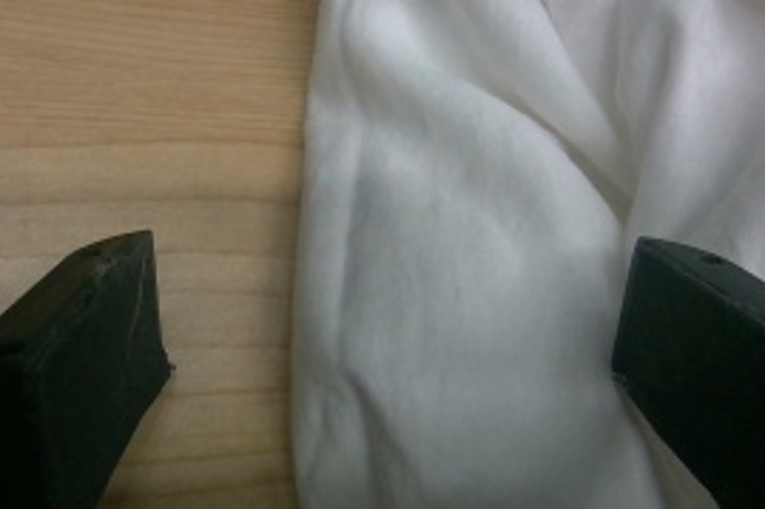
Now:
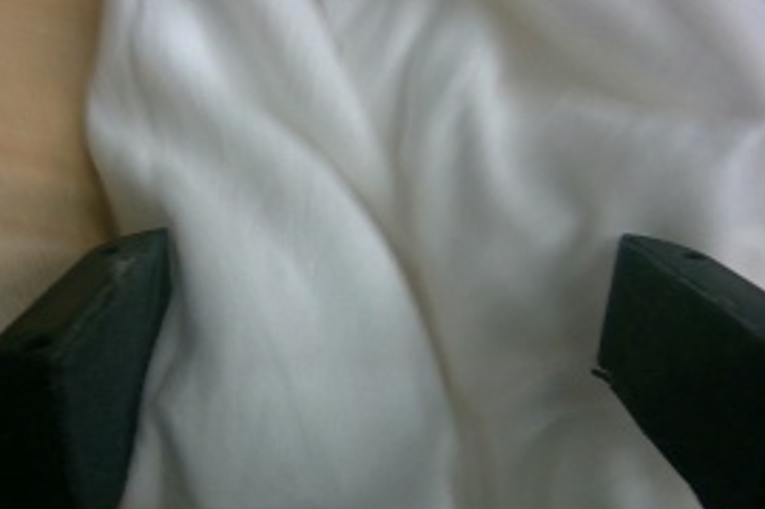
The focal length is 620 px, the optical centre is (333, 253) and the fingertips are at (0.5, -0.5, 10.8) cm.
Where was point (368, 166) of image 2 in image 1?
[580, 117]
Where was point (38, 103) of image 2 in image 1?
[284, 99]
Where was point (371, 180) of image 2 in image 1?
[584, 131]
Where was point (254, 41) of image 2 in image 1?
[457, 9]
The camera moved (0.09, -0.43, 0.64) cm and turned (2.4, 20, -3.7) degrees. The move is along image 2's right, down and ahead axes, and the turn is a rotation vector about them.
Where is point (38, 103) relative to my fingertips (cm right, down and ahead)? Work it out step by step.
Match in image 1: (284, 99)
Lens distortion: small, but the point shifts too little to triangulate reliably
Depth by eye ≈ 11.6 cm
Right of the camera = (x - centre x) × depth / focal length = (38 - 333) × 11.6 / 620 = -5.5 cm
Down from the camera = (y - centre y) × depth / focal length = (103 - 253) × 11.6 / 620 = -2.8 cm
From the fingertips = (right, down, depth) - fingertips = (-5.5, -2.8, 11.6) - (0.5, -0.5, 10.8) = (-6.0, -2.3, 0.8) cm
Between the fingers? no
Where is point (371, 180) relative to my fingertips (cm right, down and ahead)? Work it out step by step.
Match in image 1: (584, 131)
Lens distortion: too large to triangulate
Depth by eye ≈ 11.4 cm
Right of the camera = (x - centre x) × depth / focal length = (371 - 333) × 11.4 / 620 = 0.7 cm
Down from the camera = (y - centre y) × depth / focal length = (180 - 253) × 11.4 / 620 = -1.3 cm
From the fingertips = (right, down, depth) - fingertips = (0.7, -1.3, 11.4) - (0.5, -0.5, 10.8) = (0.2, -0.8, 0.6) cm
Between the fingers? maybe
